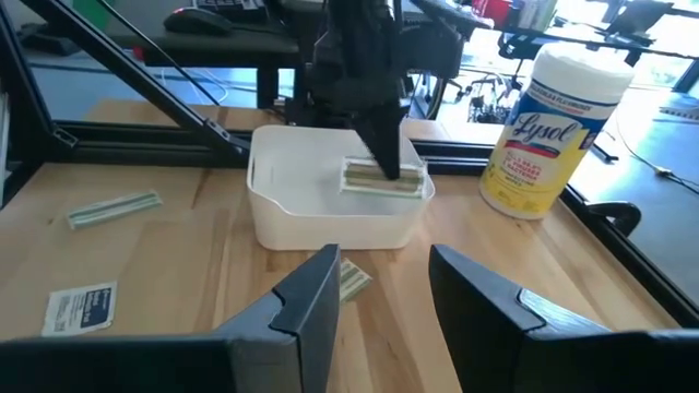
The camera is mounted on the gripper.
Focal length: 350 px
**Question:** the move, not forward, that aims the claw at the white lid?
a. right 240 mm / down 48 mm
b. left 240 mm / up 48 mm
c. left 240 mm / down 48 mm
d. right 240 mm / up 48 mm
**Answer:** d

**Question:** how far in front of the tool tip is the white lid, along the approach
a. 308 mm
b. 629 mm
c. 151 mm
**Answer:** a

